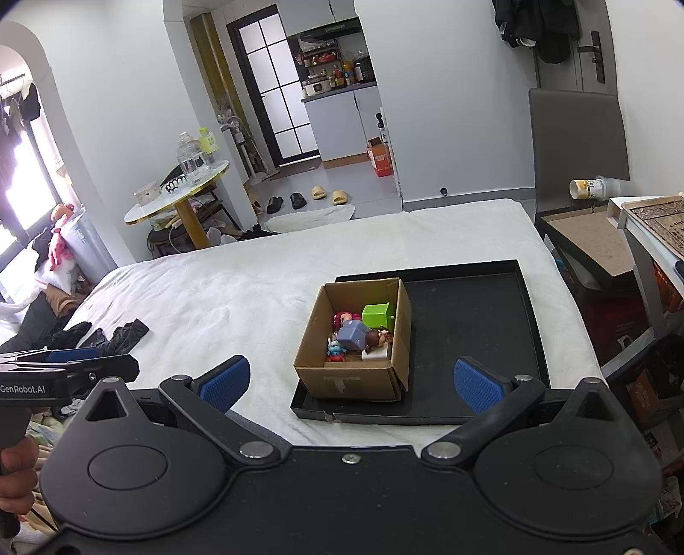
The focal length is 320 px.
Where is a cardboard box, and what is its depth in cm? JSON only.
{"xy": [369, 380], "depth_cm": 41.2}
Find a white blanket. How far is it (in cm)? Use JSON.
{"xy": [212, 305], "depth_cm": 80.0}
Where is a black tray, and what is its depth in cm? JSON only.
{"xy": [473, 311], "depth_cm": 55.3}
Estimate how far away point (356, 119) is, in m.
2.509
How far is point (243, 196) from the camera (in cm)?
204.5
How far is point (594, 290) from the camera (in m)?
0.521
